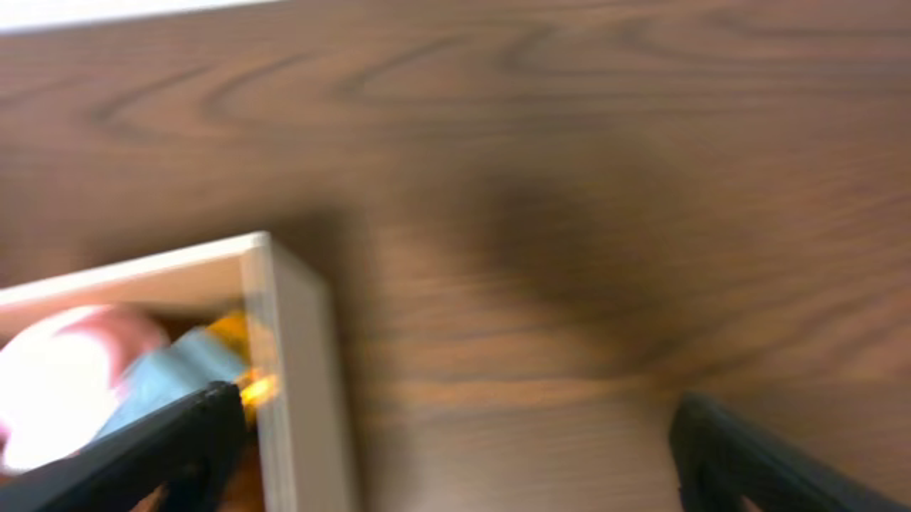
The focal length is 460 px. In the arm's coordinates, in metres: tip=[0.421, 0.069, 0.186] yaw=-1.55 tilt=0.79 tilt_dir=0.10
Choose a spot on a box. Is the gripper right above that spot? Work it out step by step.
Box: at (194, 279)
Going straight down, the gripper lands at: (477, 425)
Gap right in the image: about -0.138 m
Gap up in the image: about 0.066 m
Image right, in the arm's axes = (cos(yaw), sin(yaw)) = (cos(-1.55), sin(-1.55)) = (0.021, -1.000)
Image up, in the arm's axes = (-sin(yaw), cos(yaw)) = (1.000, 0.021)
Move = gap right * image right + gap up * image up = -0.138 * (0.021, -1.000) + 0.066 * (1.000, 0.021) = (0.063, 0.139) m
New position = tip + move = (0.421, 0.069) + (0.063, 0.139) = (0.484, 0.208) m
Length of the move = sqrt(0.063^2 + 0.139^2) = 0.153 m
Lined up (within 0.02 m)? 0.153 >= 0.02, so no
